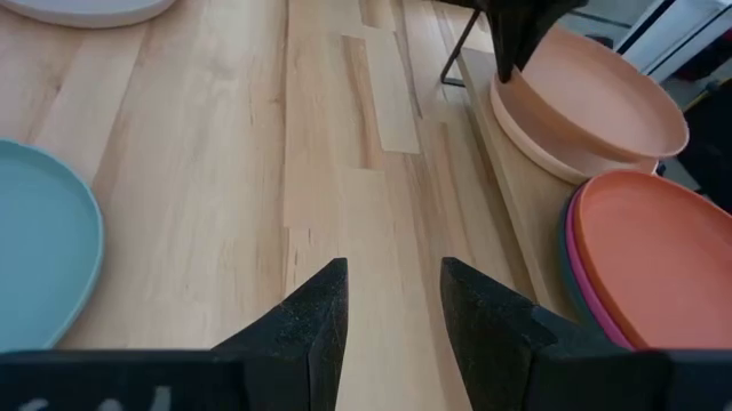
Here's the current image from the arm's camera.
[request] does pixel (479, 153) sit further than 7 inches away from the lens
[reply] Yes
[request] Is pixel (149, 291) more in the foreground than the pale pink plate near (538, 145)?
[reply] Yes
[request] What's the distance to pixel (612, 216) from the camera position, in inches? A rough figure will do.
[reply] 11 inches
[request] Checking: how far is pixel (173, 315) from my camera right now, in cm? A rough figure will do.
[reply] 24 centimeters
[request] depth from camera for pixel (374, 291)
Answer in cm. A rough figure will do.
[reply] 28 centimeters
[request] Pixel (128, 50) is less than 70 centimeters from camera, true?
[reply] Yes
